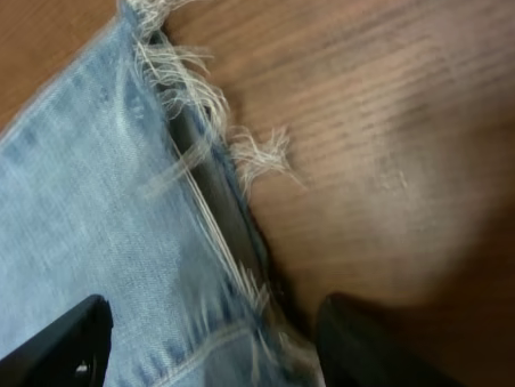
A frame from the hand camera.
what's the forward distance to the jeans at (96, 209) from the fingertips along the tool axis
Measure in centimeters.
~5.3 cm.
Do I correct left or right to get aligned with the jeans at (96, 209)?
Left.
